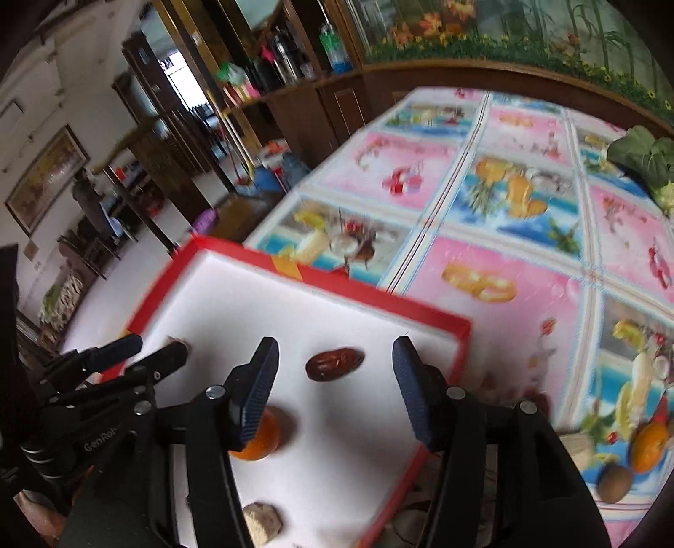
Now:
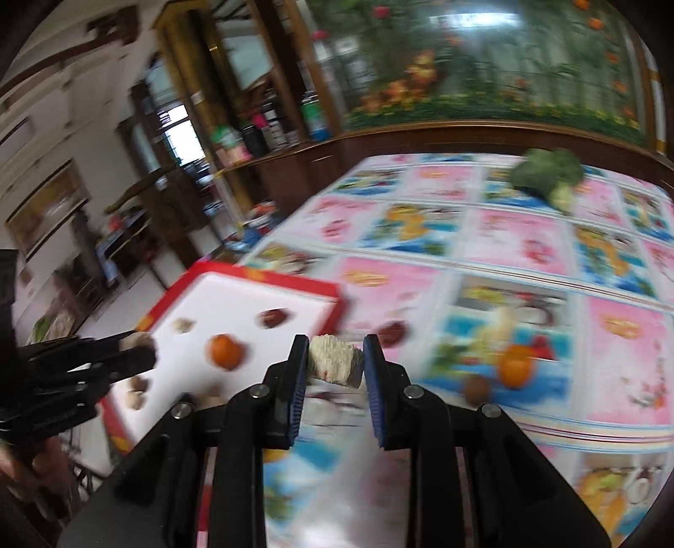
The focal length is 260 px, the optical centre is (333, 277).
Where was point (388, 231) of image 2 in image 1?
[488, 198]
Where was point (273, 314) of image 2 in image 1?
[335, 360]
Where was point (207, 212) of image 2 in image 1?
[215, 154]
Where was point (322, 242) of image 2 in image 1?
[388, 204]
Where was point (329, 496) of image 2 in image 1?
out of view
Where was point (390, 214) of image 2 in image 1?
[482, 169]
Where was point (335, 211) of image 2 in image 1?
[395, 155]
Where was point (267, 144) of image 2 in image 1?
[279, 78]
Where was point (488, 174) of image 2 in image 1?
[579, 136]
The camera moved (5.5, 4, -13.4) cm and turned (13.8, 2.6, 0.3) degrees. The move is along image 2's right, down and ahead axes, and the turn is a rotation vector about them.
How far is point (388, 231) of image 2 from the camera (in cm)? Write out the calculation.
Match in image 1: (488, 198)
Lens distortion: too large to triangulate
Depth by eye ≈ 34.4 cm
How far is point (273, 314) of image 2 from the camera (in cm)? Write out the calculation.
Match in image 1: (335, 360)
Lens distortion: small
With the camera's turn undone = (335, 360) rotated by (-13.8, -2.6, -0.3) degrees = (323, 436)
Shift in y = 436 - 314 = 122 px
Pixels from centre = 436 - 277 = 159 px
Depth = (focal length * move down - pixels from centre * move ahead) / shift = (260 * 4 - 159 * (-13.4)) / 122 = (1040 - (-2130.6)) / 122 = 3170.6 / 122 = 26.0 cm
